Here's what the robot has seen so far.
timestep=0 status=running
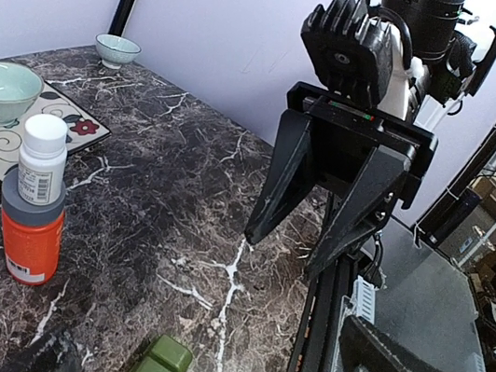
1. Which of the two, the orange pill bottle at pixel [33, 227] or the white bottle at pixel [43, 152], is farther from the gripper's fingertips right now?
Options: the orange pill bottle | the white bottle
the orange pill bottle
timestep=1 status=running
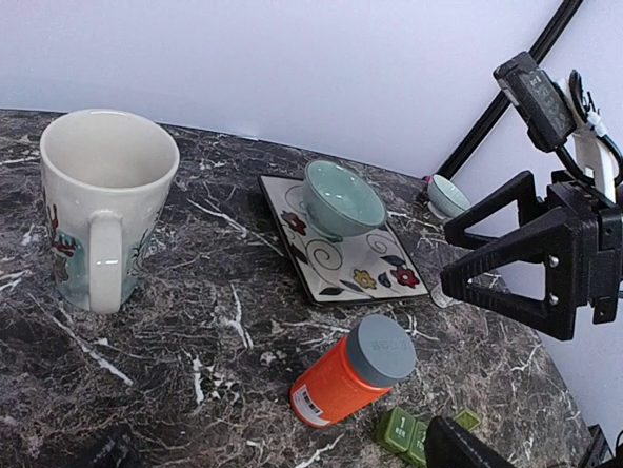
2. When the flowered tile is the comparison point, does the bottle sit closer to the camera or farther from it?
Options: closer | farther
closer
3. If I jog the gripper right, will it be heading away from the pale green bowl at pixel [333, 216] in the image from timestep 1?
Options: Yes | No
No
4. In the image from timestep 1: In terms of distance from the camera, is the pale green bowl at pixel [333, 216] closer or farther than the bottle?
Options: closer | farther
farther
